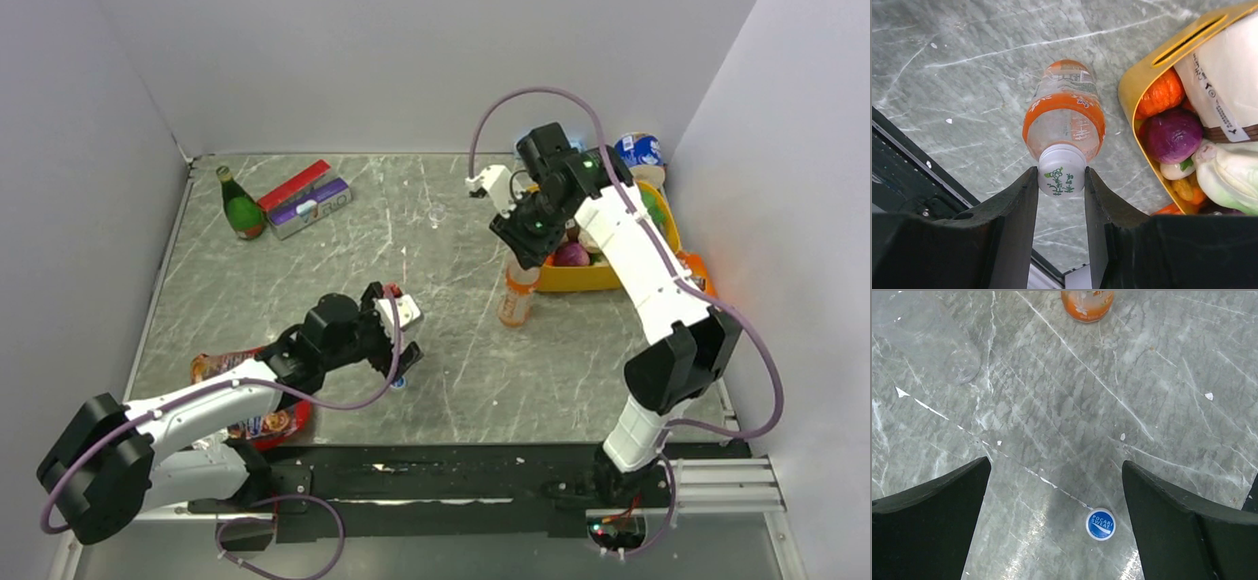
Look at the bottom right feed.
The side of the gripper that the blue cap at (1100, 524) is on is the right.
